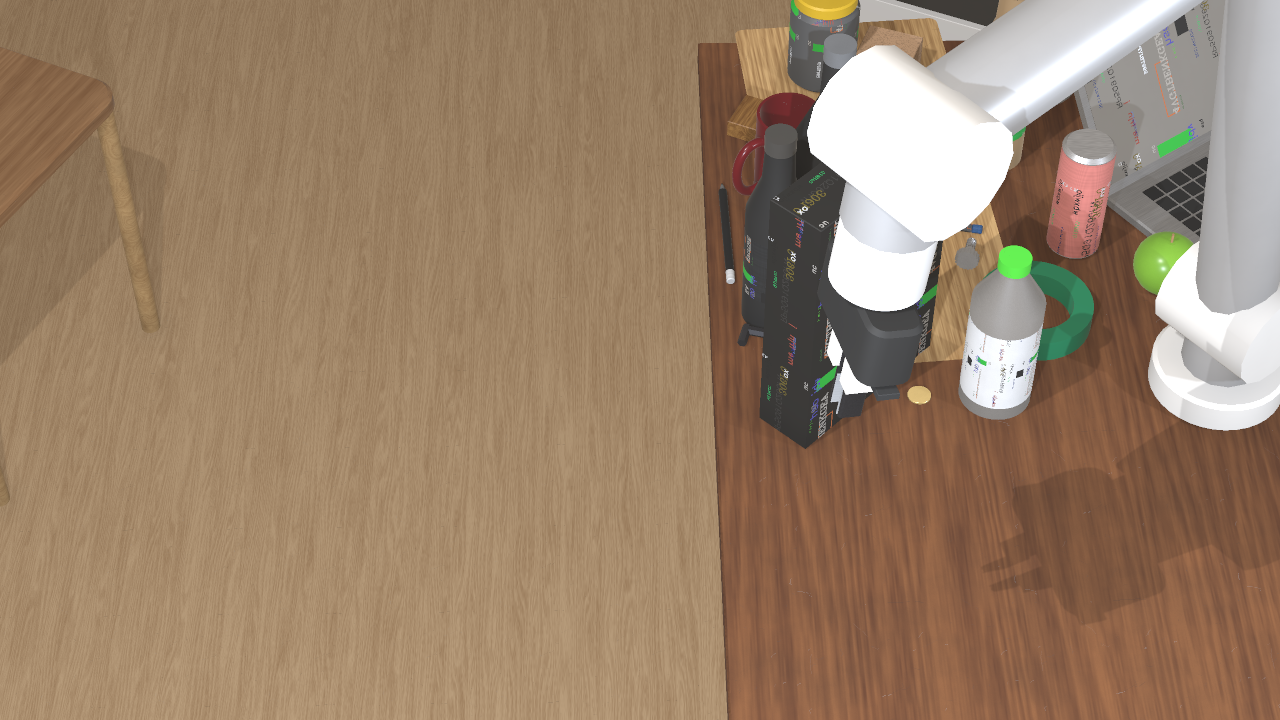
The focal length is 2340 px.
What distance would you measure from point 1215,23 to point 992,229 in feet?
1.085

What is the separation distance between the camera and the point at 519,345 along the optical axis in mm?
3533

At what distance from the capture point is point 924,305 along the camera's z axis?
2.221 meters

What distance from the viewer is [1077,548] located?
2106mm

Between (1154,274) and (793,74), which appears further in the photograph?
(793,74)

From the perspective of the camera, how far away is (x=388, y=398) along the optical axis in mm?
3459

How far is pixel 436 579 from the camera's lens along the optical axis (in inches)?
127.02

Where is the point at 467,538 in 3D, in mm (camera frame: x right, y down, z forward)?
(-241, 250, 3276)

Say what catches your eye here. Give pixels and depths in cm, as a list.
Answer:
- bottle (1002, 338): 213.5 cm
- can (1081, 193): 229.4 cm

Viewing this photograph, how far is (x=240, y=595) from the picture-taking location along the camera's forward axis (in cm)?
320.8

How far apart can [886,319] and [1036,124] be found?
882 millimetres

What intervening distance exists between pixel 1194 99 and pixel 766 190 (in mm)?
548

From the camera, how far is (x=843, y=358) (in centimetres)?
177.8

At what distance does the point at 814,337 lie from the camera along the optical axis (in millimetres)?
2080

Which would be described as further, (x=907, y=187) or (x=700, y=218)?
(x=700, y=218)

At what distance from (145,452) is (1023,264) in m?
1.683

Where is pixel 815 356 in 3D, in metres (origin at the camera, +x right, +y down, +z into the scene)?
(0.157, -0.003, 2.101)
